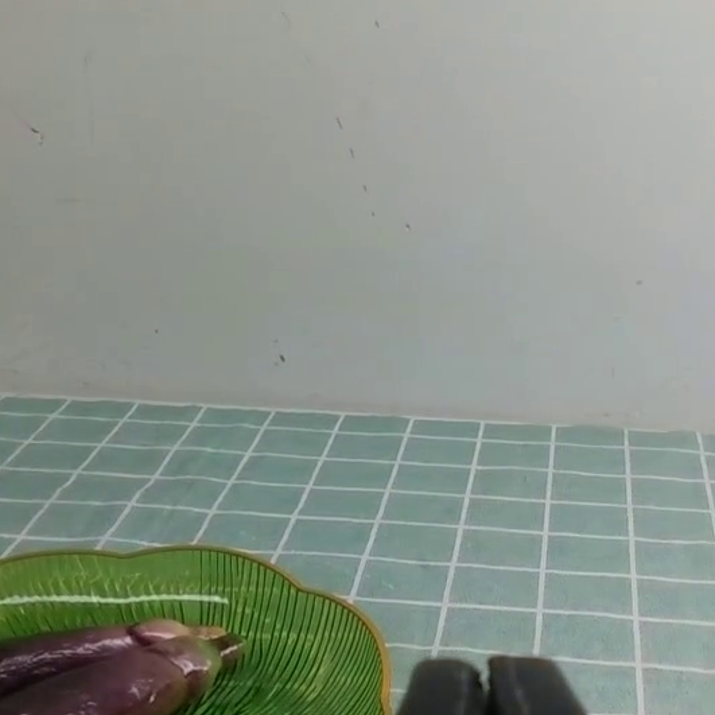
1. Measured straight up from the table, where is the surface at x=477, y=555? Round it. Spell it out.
Zero centimetres.
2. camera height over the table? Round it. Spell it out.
Thirty-four centimetres.
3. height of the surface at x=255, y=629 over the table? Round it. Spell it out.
Two centimetres.
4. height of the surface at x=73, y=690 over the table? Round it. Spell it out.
Four centimetres.
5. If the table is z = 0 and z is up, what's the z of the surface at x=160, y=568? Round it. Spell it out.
Four centimetres.
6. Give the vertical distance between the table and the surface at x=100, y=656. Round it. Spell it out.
Three centimetres.
